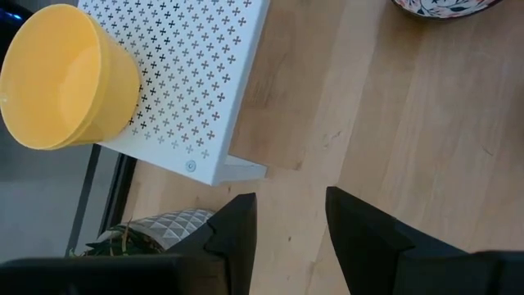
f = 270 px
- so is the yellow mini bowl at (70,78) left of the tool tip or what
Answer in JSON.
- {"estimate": true}
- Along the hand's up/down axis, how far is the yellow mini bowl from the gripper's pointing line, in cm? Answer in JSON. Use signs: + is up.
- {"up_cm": 3.4}
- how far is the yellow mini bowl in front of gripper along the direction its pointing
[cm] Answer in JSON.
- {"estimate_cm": 16.8}
